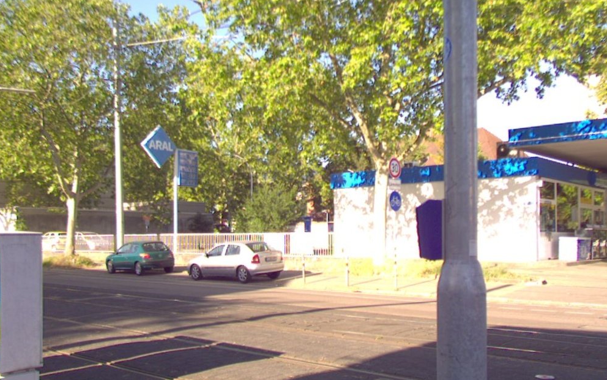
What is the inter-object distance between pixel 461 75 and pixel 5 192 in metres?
71.0

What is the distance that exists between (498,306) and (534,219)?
10380 millimetres

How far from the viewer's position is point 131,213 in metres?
59.9

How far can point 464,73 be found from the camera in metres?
1.90

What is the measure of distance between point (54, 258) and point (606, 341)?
3661cm

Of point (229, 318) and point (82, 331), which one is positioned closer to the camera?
point (82, 331)

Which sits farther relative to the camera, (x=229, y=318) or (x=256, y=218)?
(x=256, y=218)

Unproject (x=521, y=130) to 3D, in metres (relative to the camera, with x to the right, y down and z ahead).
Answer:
(8.16, -2.16, 23.13)

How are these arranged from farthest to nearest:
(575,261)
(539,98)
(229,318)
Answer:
(575,261)
(539,98)
(229,318)

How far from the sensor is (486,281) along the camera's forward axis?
59.7 ft

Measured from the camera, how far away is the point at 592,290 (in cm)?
1588

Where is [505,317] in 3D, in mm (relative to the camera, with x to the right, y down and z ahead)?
(3531, 2163, 10610)

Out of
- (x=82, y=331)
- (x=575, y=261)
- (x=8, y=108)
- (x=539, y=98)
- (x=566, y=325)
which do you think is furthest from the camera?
(x=8, y=108)

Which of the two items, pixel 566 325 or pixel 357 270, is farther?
pixel 357 270

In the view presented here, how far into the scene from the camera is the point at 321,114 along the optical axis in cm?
2398

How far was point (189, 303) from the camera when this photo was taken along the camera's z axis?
42.5ft

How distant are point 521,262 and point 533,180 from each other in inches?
118

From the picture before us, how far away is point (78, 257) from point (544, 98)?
23.9 m

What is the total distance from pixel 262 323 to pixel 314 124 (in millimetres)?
15863

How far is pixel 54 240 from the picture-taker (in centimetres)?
3874

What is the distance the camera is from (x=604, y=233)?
25882 millimetres

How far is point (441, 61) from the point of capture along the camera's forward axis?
6.37ft

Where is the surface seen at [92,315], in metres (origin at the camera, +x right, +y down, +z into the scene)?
(-3.70, 2.15, 10.59)
